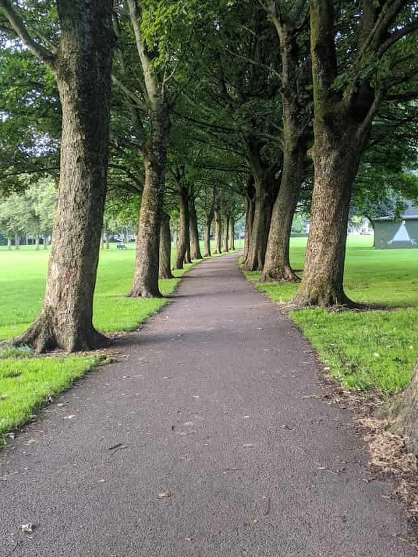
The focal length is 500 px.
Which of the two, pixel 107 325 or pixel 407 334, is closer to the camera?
pixel 407 334

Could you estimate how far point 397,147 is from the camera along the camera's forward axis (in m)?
17.8

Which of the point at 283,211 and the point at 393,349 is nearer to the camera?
the point at 393,349

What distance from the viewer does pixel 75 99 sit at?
25.0 feet

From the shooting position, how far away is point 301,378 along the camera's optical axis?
591 cm

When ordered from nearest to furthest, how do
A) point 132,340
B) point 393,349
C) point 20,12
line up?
point 393,349, point 132,340, point 20,12

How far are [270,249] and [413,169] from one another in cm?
894

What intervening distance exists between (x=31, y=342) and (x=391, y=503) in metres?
6.16

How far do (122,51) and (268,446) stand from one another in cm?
1458

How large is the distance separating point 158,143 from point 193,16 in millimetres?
3739

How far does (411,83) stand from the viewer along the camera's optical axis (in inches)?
448

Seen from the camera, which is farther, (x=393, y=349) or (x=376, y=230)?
(x=376, y=230)

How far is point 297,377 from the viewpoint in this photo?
235 inches

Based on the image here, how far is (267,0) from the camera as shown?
13313mm

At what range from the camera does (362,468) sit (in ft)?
11.6

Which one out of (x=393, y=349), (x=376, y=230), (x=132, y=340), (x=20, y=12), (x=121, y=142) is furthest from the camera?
(x=376, y=230)

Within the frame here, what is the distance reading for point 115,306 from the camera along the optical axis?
12.6 metres

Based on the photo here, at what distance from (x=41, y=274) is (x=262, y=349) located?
2098 centimetres

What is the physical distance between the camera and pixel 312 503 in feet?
10.2

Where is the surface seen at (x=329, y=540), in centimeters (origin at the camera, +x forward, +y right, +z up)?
(272, 66, -141)

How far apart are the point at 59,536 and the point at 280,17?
45.0 feet

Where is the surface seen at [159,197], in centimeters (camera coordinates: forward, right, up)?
(1425, -136, 228)

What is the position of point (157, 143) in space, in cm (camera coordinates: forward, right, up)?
(1363, -137, 367)
